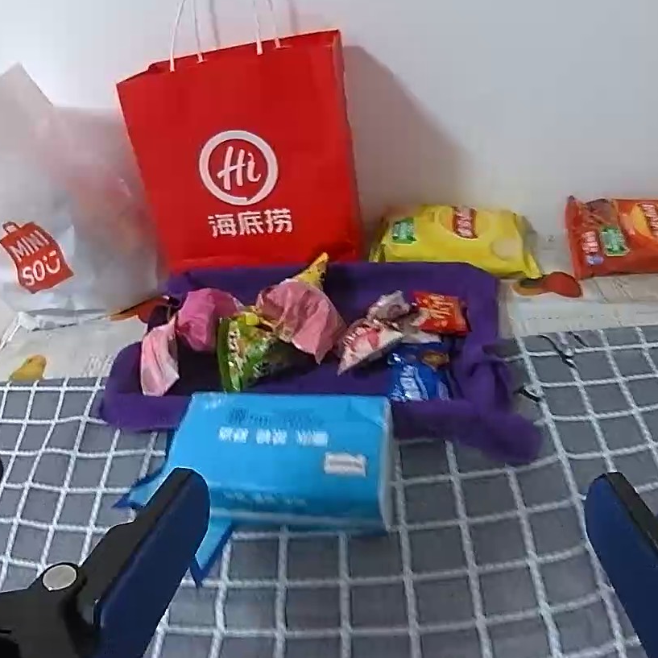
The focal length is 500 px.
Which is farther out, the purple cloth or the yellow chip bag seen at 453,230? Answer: the yellow chip bag
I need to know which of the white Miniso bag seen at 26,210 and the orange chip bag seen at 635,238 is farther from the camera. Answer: the orange chip bag
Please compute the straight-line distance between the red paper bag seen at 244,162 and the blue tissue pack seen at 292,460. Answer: approximately 12.1 inches
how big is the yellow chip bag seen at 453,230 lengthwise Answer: approximately 6.8 inches
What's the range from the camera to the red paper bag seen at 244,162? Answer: approximately 18.0 inches
